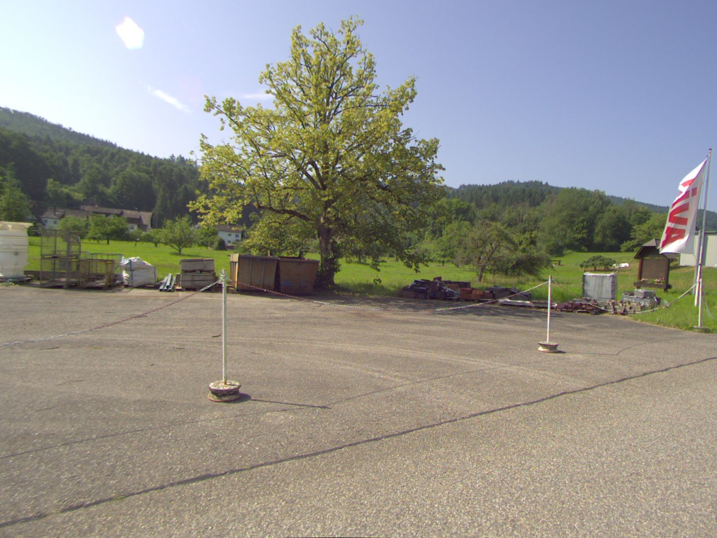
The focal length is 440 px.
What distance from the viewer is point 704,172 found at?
653 inches

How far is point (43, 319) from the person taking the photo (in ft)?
27.9

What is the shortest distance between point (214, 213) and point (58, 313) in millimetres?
10188

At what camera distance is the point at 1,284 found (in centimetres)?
1343

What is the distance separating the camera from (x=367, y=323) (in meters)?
10.2

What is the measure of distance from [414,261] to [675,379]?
1367 centimetres

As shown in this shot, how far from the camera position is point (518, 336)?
9.52 metres

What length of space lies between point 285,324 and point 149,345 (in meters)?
3.01

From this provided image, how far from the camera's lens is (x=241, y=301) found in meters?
13.0

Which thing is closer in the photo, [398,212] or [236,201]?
[236,201]

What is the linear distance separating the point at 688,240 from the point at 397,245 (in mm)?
10684

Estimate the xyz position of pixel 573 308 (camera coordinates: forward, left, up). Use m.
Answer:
(15.62, -7.42, -1.31)

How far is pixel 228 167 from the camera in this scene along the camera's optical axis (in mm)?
16277

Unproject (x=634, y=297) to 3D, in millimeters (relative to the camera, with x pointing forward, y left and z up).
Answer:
(16284, -9874, -977)

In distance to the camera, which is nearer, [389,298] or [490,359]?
[490,359]

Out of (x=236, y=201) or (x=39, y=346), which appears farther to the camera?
(x=236, y=201)

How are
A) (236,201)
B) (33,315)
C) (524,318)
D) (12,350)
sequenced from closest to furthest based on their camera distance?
(12,350), (33,315), (524,318), (236,201)

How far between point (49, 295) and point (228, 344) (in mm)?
7948

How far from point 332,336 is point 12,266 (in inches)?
525

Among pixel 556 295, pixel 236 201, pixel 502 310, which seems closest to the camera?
pixel 502 310

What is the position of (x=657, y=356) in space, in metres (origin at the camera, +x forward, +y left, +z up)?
(7.89, -5.19, -1.46)

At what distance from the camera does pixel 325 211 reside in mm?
16890

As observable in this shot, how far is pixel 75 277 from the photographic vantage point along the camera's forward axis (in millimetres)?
15565
